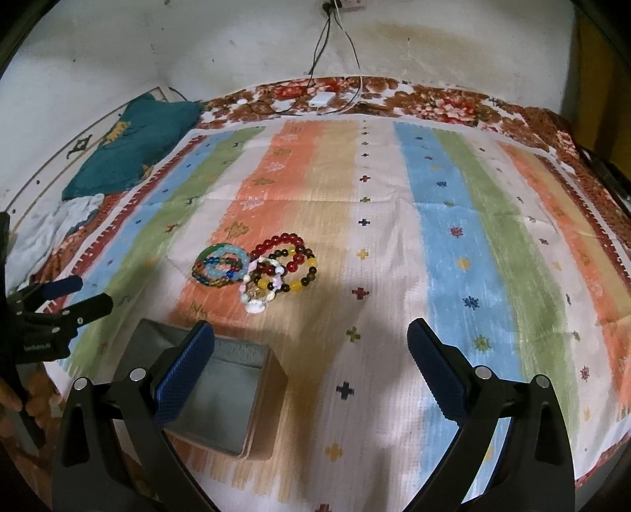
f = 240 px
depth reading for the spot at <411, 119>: 62 cm.
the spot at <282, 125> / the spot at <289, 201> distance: 40 cm.
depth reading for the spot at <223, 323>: 26 cm.
